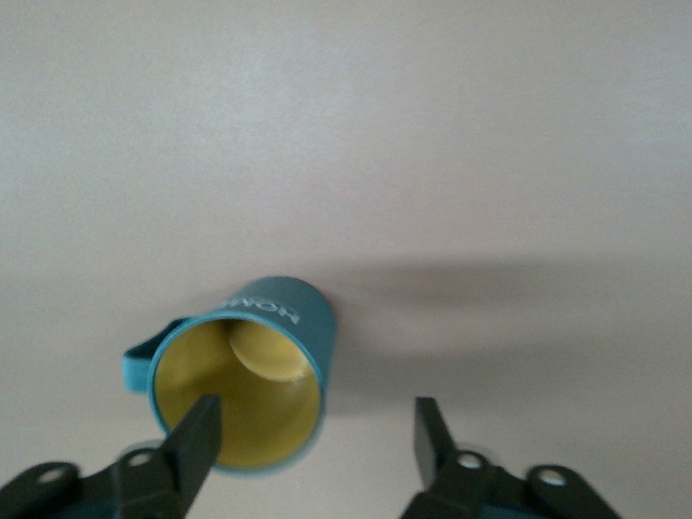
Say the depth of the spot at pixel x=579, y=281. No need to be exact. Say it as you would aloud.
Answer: two hundred eighty-six millimetres
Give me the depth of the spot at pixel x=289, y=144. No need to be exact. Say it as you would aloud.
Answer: two hundred eighty-one millimetres
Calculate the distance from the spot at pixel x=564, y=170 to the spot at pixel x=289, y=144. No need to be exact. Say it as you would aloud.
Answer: one hundred eighty-four millimetres
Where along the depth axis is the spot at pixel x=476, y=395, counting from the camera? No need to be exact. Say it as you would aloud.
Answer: three hundred five millimetres
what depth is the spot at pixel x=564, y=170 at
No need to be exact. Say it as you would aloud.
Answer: two hundred seventy-four millimetres
